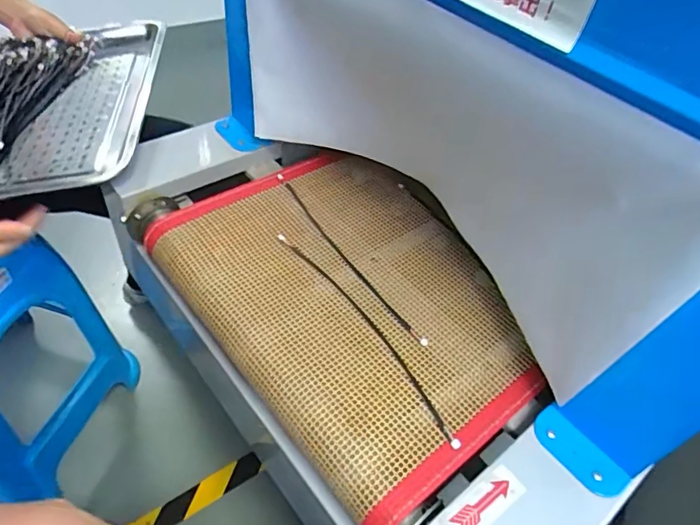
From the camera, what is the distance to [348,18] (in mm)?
466

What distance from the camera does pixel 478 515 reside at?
37.7 cm

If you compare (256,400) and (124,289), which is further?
(124,289)

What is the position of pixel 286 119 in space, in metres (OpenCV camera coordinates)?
(-0.075, -0.169, 0.601)

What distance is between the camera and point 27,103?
0.699 meters

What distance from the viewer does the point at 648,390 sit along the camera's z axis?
35.8 cm

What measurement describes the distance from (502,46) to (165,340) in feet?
3.355

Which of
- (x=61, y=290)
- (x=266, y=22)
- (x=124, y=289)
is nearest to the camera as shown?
(x=266, y=22)

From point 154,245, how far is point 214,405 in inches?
27.04

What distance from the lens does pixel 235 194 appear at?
1.957 ft

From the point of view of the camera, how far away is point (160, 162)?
619 millimetres

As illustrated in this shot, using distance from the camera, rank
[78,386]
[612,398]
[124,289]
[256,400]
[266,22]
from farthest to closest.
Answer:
[124,289]
[78,386]
[266,22]
[256,400]
[612,398]

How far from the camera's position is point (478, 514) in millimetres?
377

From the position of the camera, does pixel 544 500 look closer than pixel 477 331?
Yes

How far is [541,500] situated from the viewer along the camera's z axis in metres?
0.391

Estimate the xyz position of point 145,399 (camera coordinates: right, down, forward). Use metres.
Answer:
(-0.457, 0.306, 1.140)

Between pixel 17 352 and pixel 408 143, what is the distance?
3.206ft

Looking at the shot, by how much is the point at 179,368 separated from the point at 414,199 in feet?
2.528

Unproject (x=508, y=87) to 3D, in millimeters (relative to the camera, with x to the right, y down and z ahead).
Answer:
(114, -126, 367)

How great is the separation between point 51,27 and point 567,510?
0.910m

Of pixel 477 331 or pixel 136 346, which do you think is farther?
pixel 136 346

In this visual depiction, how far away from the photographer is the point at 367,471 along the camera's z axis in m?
0.406

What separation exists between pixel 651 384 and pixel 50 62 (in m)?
0.844
